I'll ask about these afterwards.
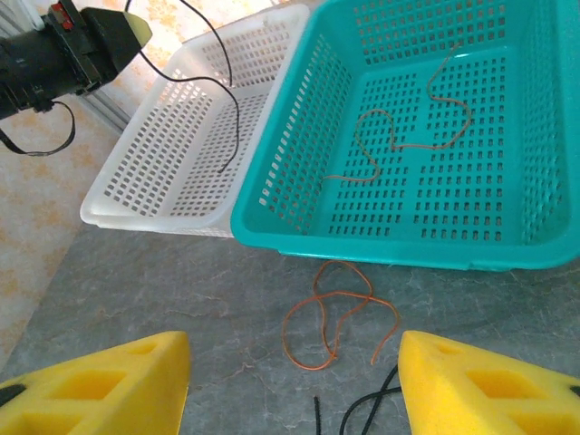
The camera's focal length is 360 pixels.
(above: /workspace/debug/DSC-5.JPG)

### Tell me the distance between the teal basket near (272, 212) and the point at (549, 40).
278 millimetres

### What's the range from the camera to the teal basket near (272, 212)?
349 millimetres

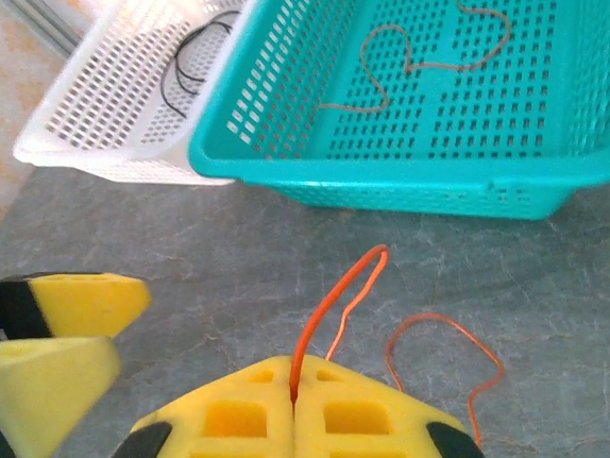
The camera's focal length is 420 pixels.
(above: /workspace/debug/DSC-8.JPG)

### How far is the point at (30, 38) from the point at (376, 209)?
710 millimetres

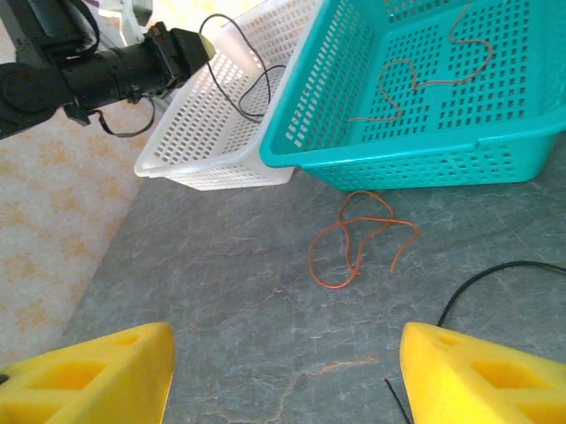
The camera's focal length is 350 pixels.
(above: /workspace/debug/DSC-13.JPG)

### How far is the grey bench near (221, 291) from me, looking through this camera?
429 millimetres

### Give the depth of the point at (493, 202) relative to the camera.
297 millimetres

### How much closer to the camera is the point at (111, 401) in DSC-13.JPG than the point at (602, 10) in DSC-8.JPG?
188 millimetres

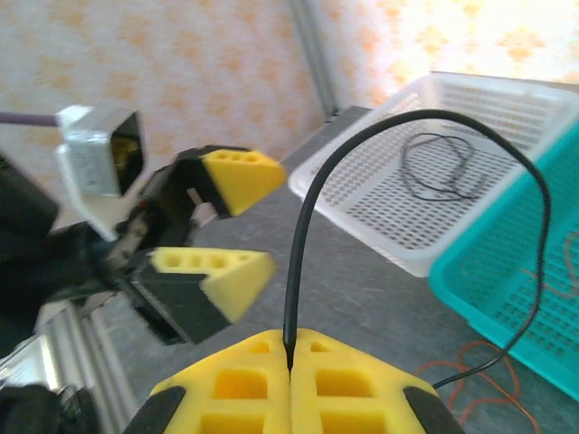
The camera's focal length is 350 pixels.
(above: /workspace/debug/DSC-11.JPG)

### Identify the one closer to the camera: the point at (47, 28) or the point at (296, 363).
the point at (296, 363)

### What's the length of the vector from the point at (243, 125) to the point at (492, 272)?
569 millimetres

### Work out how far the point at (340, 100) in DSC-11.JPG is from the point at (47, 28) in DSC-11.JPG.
600 millimetres

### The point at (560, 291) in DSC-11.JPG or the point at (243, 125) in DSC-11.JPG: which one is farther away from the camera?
the point at (243, 125) in DSC-11.JPG

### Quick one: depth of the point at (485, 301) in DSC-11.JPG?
410 millimetres

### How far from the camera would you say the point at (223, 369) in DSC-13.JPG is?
366 millimetres

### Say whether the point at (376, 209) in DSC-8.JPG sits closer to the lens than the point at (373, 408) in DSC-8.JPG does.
no

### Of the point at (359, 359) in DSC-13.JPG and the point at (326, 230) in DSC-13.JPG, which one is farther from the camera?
the point at (326, 230) in DSC-13.JPG

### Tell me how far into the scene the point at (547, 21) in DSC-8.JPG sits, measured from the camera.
331 millimetres

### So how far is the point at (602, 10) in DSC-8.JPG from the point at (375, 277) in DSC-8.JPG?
215 millimetres

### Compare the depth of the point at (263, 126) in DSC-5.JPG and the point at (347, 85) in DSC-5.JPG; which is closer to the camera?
the point at (263, 126) in DSC-5.JPG

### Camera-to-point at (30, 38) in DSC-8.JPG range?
688 millimetres

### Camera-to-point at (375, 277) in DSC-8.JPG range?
281 millimetres

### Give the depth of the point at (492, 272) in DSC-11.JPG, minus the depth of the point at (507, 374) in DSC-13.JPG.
337 millimetres

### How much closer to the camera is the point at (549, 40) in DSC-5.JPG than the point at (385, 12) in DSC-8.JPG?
137 millimetres

